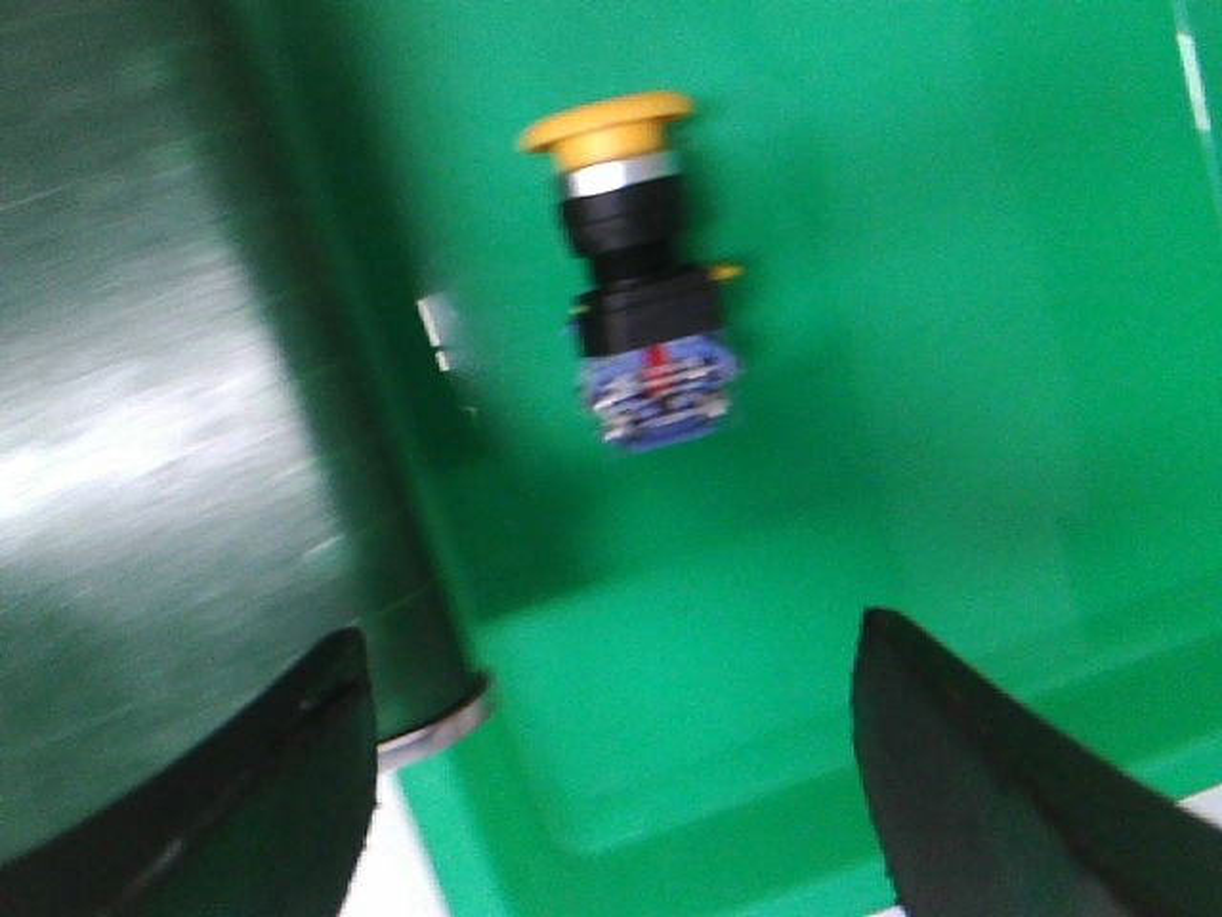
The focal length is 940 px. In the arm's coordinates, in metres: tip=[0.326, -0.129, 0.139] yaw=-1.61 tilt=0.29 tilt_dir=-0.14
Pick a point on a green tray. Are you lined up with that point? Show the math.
Green tray: at (961, 195)
Going straight down, the gripper lands at: (609, 522)
Gap right in the image ≈ 0.093 m
Gap up in the image ≈ 0.082 m
Image right, in the arm's axes = (cos(yaw), sin(yaw)) = (cos(-1.61), sin(-1.61)) = (-0.039, -0.999)
Image up, in the arm's axes = (-sin(yaw), cos(yaw)) = (0.999, -0.039)
Move = gap right × image right + gap up × image up = 0.093 × (-0.039, -0.999) + 0.082 × (0.999, -0.039) = (0.078, -0.096) m
Target = tip + move = (0.326, -0.129) + (0.078, -0.096) = (0.404, -0.225) m
Distance to move = √(0.078² + (-0.096)²) = 0.124 m
Lined up (within 0.02 m)? 0.124 ≥ 0.02, so no
